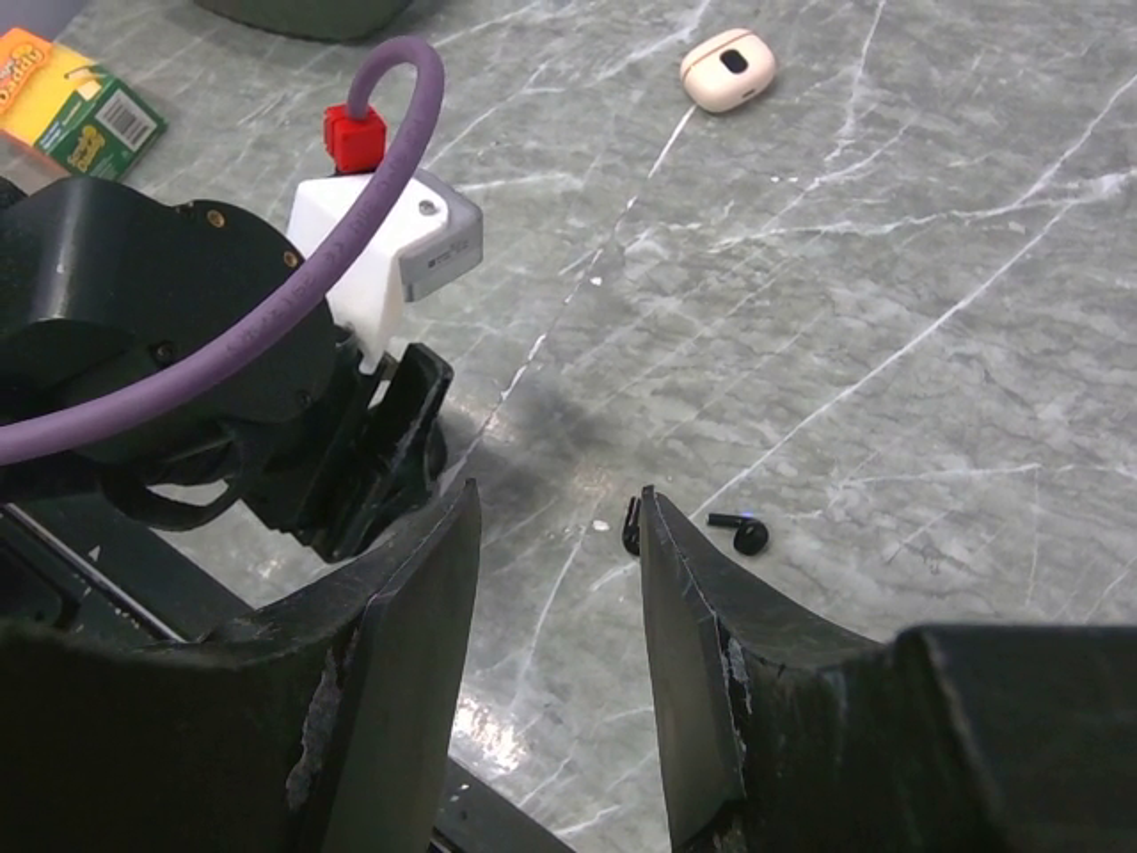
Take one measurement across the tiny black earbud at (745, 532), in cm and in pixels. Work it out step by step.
Real size ≈ 2.4 cm
Edge pixels: (725, 513), (762, 548)
Size in the image = √((762 - 725)² + (548 - 513)²) = 51 px
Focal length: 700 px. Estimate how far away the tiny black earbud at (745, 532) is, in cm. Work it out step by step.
Distance = focal length · real size / size in the image = 700 · 2.4 / 51 = 32.9 cm
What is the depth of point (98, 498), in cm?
41.6
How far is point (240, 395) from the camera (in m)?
0.168
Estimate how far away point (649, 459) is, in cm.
36.7
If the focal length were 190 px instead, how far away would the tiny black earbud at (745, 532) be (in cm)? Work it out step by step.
Distance = focal length · real size / size in the image = 190 · 2.4 / 51 = 8.9 cm
